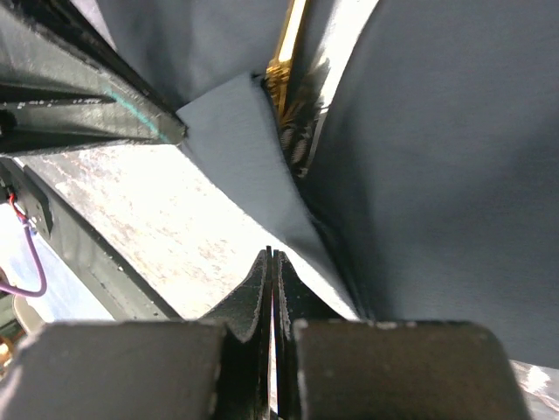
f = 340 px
**how far past the spot at pixel (448,94) is the spot at pixel (218,203), depth-wise
In meters, please. Answer in JSON.**
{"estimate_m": 0.090}

**Camera-to-spot at pixel (59,191) range (meters)? Answer in JSON.**
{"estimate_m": 0.345}

**I want to know how far the spot at pixel (263,269) is from the camera. In meters, please. Answer in JSON.**
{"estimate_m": 0.117}

**Nearer to camera: the spot at pixel (397,114), or the spot at pixel (121,311)? Answer in JSON.**
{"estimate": "spot at pixel (397,114)"}

**Judging from the image, how far is the spot at pixel (121,311) from the spot at pixel (448,94) (meters)? Answer in JSON.**
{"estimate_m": 0.387}

**From the camera, how far is the spot at pixel (307,66) (meters)? Answer in JSON.**
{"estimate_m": 0.121}

